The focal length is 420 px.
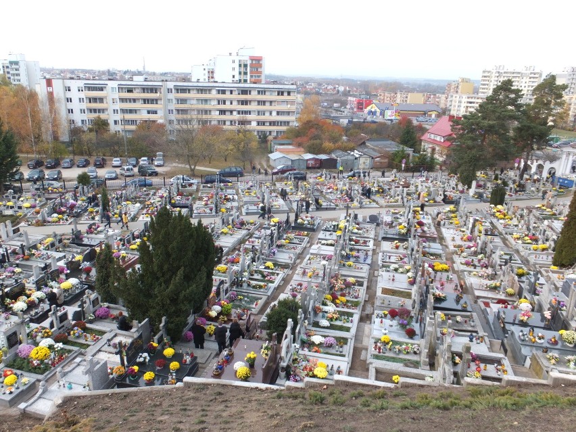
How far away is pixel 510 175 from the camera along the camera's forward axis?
1891 inches

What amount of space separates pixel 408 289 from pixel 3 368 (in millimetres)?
17266

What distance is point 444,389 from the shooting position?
1234 centimetres

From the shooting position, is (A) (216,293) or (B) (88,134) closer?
(A) (216,293)

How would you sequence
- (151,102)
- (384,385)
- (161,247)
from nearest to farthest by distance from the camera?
1. (384,385)
2. (161,247)
3. (151,102)

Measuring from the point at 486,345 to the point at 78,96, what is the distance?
69.4m

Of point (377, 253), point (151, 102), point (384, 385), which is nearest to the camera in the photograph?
point (384, 385)

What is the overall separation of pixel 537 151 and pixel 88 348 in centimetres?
5158

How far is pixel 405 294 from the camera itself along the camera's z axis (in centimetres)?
2075

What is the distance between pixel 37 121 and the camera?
56.5 metres

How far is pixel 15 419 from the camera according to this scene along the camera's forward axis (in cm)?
1234

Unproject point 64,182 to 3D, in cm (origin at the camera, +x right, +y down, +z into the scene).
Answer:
(-2136, -317, 4034)

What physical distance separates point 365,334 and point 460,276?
8.92m

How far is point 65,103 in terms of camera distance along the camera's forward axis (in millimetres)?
67000

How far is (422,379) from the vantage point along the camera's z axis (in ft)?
46.6

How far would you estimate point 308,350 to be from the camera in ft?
52.8

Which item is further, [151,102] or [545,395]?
[151,102]

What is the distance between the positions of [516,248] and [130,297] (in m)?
24.2

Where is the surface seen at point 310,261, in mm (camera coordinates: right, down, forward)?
(1303, 2606, 24281)

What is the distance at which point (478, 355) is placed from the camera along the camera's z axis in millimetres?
15047

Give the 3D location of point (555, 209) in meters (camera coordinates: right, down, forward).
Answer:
(22.67, -0.52, 35.78)

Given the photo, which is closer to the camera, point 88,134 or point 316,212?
point 316,212

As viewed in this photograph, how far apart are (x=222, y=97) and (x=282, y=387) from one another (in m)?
63.2
